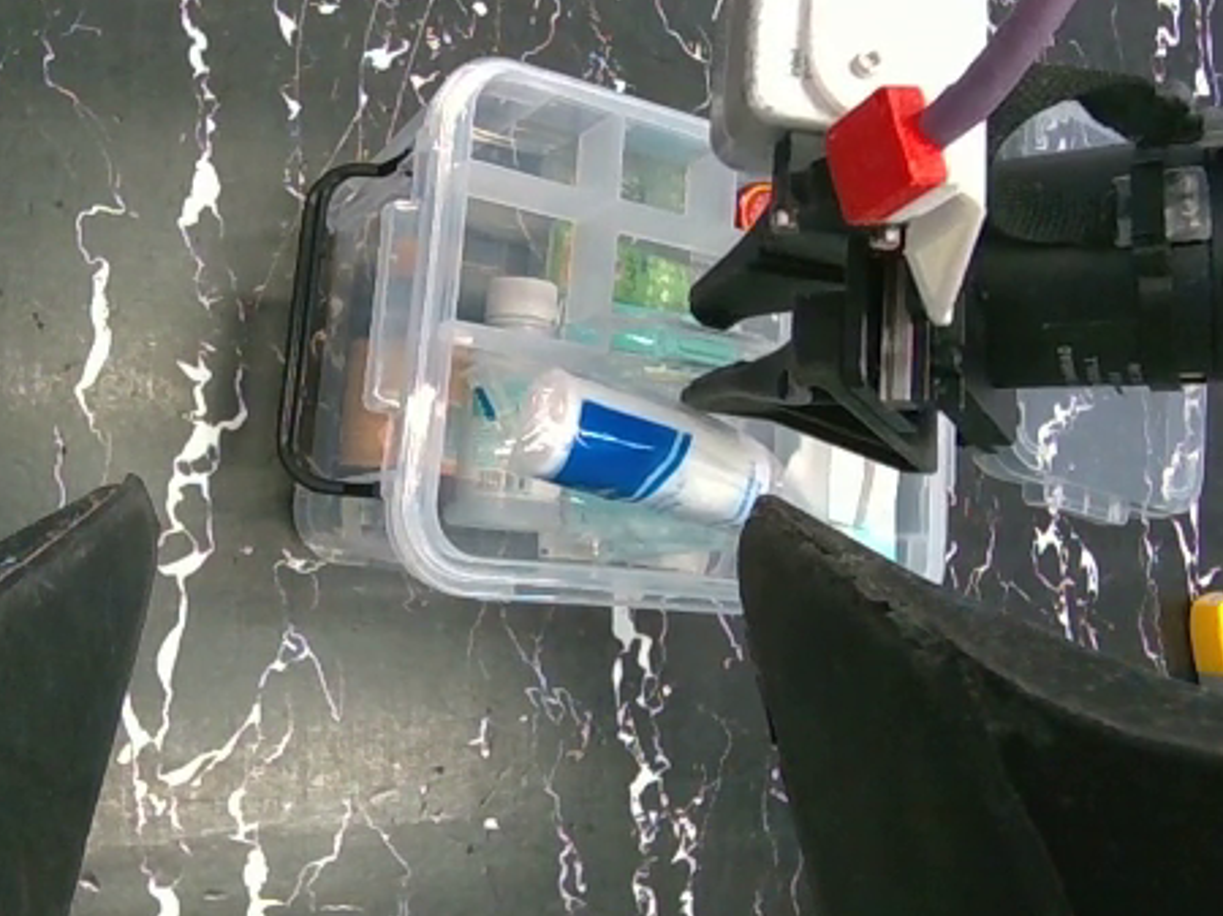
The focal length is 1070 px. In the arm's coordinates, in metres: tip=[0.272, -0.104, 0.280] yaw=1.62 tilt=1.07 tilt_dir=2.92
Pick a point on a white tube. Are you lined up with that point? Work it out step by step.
White tube: pixel (601, 441)
Going straight down, the gripper lands at: (134, 516)
Gap right in the image ≈ 0.111 m
Gap up in the image ≈ 0.022 m
Image right, in the arm's axes = (cos(yaw), sin(yaw)) = (cos(1.62), sin(1.62)) = (-0.049, 0.999)
Image up, in the arm's axes = (-sin(yaw), cos(yaw)) = (-0.999, -0.049)
Move = gap right × image right + gap up × image up = 0.111 × (-0.049, 0.999) + 0.022 × (-0.999, -0.049) = (-0.027, 0.110) m
New position = tip + move = (0.272, -0.104) + (-0.027, 0.110) = (0.245, 0.006) m
Distance to move = √((-0.027)² + 0.110²) = 0.113 m
Lined up (within 0.02 m)? 0.113 ≥ 0.02, so no
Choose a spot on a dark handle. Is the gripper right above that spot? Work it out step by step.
Dark handle: pixel (313, 237)
Going straight down, the gripper lands at: (134, 516)
Gap right in the image ≈ 0.058 m
Gap up in the image ≈ 0.106 m
Image right, in the arm's axes = (cos(yaw), sin(yaw)) = (cos(1.62), sin(1.62)) = (-0.049, 0.999)
Image up, in the arm's axes = (-sin(yaw), cos(yaw)) = (-0.999, -0.049)
Move = gap right × image right + gap up × image up = 0.058 × (-0.049, 0.999) + 0.106 × (-0.999, -0.049) = (-0.109, 0.053) m
New position = tip + move = (0.272, -0.104) + (-0.109, 0.053) = (0.163, -0.051) m
Distance to move = √((-0.109)² + 0.053²) = 0.121 m
Lined up (within 0.02 m)? 0.121 ≥ 0.02, so no
